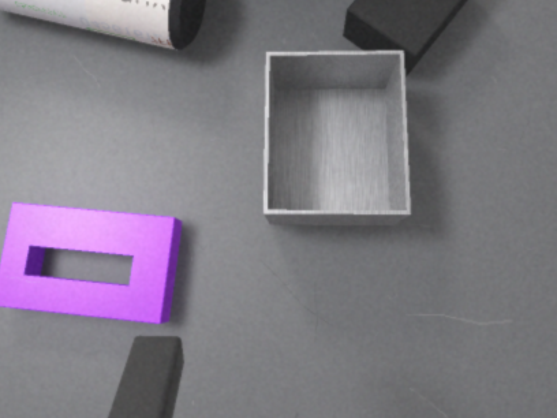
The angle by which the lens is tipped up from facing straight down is 8°.
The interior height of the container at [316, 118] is 4.9 cm.
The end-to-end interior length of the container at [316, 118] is 7.8 cm.
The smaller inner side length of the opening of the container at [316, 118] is 6.5 cm.
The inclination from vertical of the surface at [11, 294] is 90°.
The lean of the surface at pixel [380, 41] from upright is 1°.
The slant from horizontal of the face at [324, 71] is 90°.
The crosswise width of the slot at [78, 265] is 1.6 cm.
